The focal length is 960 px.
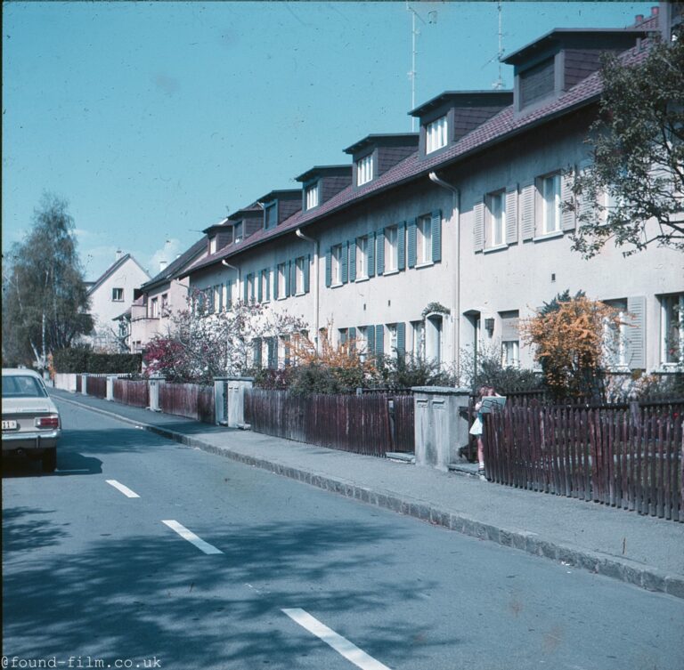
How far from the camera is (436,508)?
11.0 m

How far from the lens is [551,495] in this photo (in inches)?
479

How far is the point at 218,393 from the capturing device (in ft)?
94.4

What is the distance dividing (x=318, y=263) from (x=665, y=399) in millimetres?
24504

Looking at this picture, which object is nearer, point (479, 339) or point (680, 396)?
point (680, 396)

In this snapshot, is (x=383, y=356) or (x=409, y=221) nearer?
(x=383, y=356)

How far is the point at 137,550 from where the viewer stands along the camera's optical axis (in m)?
8.51

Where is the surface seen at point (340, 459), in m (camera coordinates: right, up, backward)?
(-0.02, -2.29, -17.59)

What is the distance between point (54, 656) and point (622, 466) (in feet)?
23.8

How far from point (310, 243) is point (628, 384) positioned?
2059 centimetres

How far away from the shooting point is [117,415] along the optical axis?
35.6 meters

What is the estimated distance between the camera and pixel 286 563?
8008 millimetres

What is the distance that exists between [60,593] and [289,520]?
4190mm

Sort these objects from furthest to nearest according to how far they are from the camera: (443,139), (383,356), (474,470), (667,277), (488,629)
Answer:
(443,139), (383,356), (667,277), (474,470), (488,629)

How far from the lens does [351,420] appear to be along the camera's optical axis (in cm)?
1909

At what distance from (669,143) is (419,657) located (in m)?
10.6

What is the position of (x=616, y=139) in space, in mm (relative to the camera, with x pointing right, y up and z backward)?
(3415, 2435, -11891)

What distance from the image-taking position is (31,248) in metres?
79.1

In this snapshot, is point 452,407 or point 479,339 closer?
point 452,407

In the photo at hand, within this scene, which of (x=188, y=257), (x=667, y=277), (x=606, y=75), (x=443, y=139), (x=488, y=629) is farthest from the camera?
(x=188, y=257)

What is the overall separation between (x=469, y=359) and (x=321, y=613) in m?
18.1

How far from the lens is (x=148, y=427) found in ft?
95.5

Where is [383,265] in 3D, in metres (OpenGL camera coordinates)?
(1.29, 2.16, -29.78)
